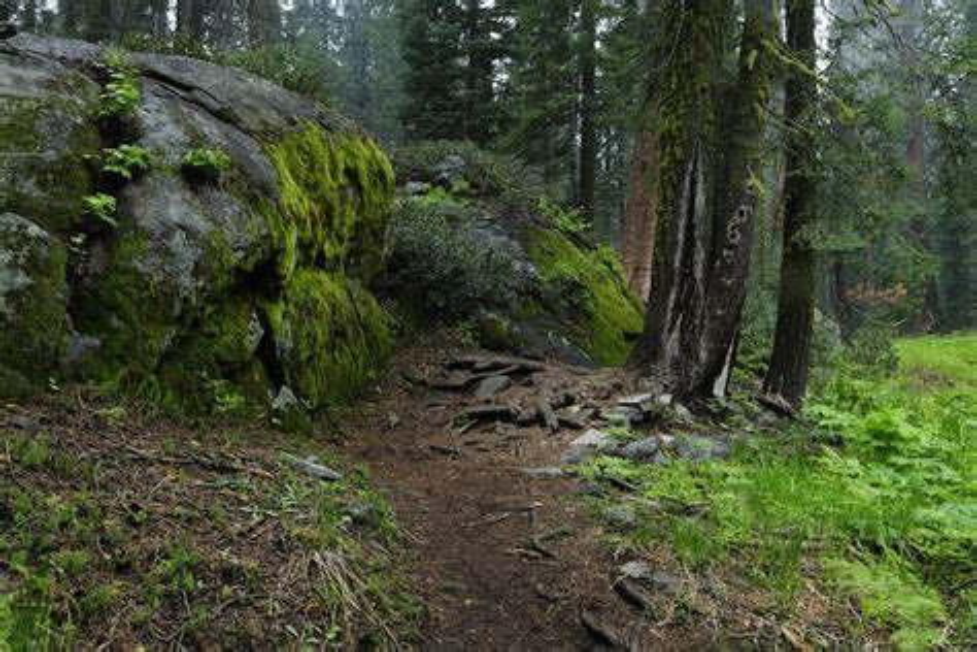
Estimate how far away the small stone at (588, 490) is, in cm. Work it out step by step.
Edges: (575, 488), (604, 492)
True span ≈ 19.5 cm
Span in pixels = √((604 - 575)² + (492 - 488)²) = 29 px
Focal length ≈ 750 px
Depth = focal length × true span / span in pixels = 750 × 19.5 / 29 = 504.3 cm
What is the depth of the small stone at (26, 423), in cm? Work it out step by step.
Edges: (11, 422), (38, 423)
True span ≈ 13.7 cm
Span in pixels = √((38 - 11)² + (423 - 422)²) = 27 px
Depth = focal length × true span / span in pixels = 750 × 13.7 / 27 = 380.6 cm
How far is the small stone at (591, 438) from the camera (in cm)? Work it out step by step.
Edges: (572, 440), (612, 441)
True span ≈ 32.6 cm
Span in pixels = √((612 - 572)² + (441 - 440)²) = 40 px
Depth = focal length × true span / span in pixels = 750 × 32.6 / 40 = 611.2 cm
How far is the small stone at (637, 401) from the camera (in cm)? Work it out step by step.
Edges: (617, 403), (651, 398)
True span ≈ 31.6 cm
Span in pixels = √((651 - 617)² + (403 - 398)²) = 34 px
Depth = focal length × true span / span in pixels = 750 × 31.6 / 34 = 697.1 cm
